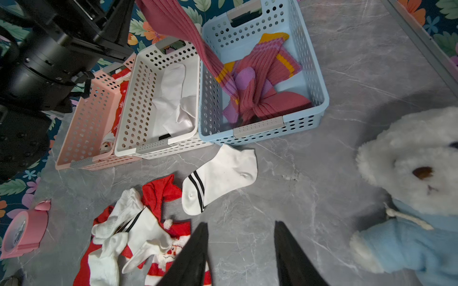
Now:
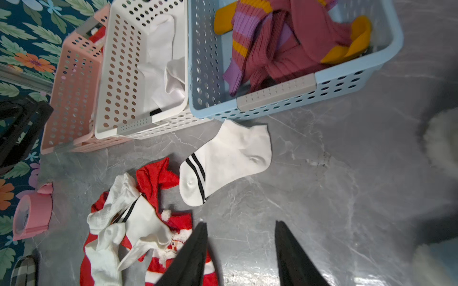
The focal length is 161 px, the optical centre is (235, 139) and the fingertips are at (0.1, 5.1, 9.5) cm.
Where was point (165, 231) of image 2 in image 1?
[166, 238]
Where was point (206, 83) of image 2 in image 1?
[210, 117]
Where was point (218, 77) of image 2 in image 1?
[219, 112]
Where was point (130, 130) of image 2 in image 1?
[148, 149]
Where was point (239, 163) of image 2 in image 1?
[232, 178]
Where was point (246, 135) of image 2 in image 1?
[238, 157]
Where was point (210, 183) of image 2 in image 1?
[208, 195]
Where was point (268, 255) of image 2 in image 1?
[253, 253]
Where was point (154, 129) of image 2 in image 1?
[164, 150]
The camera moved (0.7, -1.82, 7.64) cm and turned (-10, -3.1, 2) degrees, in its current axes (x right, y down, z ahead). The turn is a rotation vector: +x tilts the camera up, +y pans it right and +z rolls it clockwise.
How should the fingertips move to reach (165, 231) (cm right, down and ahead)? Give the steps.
Same point in image 1: (166, 238)
Lens distortion: small
Corrected for the turn = (166, 238) rotated by (10, 3.1, -2) degrees = (184, 203)
Disparity in y = 203 − 231 = -28 px
Pixels from centre = 203 − 139 = 64 px
Depth = (focal length × move down − pixels from centre × move ahead) ÷ disparity = (161 × (-1.82) − 64 × 7.64) ÷ (-28) = (-293.02 − 488.96) ÷ (-28) = -781.98 ÷ (-28) = 27.9 cm
Right of the camera ≈ -12.4 cm
Down from the camera ≈ 15.0 cm
Offset = (right, down, depth) − fingertips = (-12.4, 15.0, 27.9) − (0.1, 5.1, 9.5) = (-12.5, 9.9, 18.4) cm
Between the fingers? no
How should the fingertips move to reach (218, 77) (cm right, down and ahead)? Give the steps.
Same point in image 1: (219, 112)
Lens distortion: small
Corrected for the turn = (219, 112) rotated by (10, 3.1, -2) degrees = (226, 83)
Disparity in x = 226 − 218 = 8 px, too small to triangulate
Estimated depth ≈ 27.7 cm
Right of the camera ≈ -3.0 cm
Down from the camera ≈ -10.0 cm
Offset = (right, down, depth) − fingertips = (-3.0, -10.0, 27.7) − (0.1, 5.1, 9.5) = (-3.1, -15.1, 18.2) cm
Between the fingers? no
